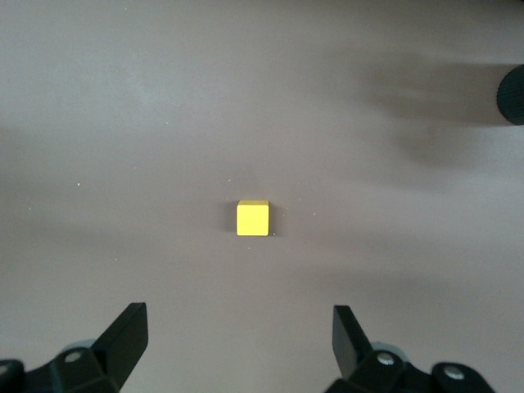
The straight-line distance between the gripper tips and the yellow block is 0.340 m.
